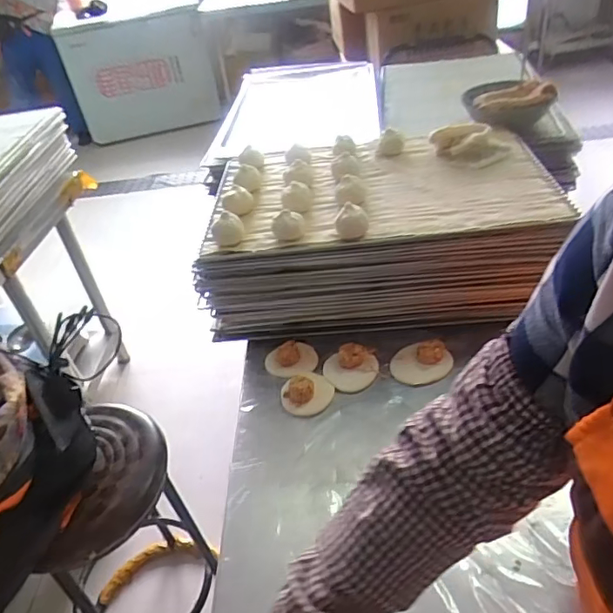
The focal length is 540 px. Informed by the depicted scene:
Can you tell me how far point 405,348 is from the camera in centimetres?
89.2

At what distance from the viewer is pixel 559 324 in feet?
0.985

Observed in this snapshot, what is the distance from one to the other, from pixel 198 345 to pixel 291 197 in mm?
1259

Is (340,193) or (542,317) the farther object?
(340,193)

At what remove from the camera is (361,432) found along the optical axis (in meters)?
0.790

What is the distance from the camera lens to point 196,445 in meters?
1.864

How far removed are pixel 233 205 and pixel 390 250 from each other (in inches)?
11.23

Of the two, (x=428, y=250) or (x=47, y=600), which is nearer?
(x=428, y=250)

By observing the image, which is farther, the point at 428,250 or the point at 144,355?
the point at 144,355

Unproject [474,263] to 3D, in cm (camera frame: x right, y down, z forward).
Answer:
(26.9, -6.9, 86.5)

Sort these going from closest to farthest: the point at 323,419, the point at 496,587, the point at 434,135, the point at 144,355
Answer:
the point at 496,587, the point at 323,419, the point at 434,135, the point at 144,355

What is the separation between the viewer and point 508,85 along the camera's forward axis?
4.377ft

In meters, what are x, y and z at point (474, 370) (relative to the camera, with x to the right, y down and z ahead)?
(0.117, 0.045, 0.375)

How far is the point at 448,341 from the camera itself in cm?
91.8

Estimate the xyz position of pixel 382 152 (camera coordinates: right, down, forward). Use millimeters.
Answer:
(156, -315, 1106)

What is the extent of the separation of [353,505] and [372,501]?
0.017 m

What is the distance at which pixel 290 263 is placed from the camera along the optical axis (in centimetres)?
87.3

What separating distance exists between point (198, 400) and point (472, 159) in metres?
1.284

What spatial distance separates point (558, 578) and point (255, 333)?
570 mm

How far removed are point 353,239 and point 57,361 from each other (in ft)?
1.779

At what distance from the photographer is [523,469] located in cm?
35.8

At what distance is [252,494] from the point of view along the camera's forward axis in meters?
0.717

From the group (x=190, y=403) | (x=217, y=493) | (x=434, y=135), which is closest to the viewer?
(x=434, y=135)
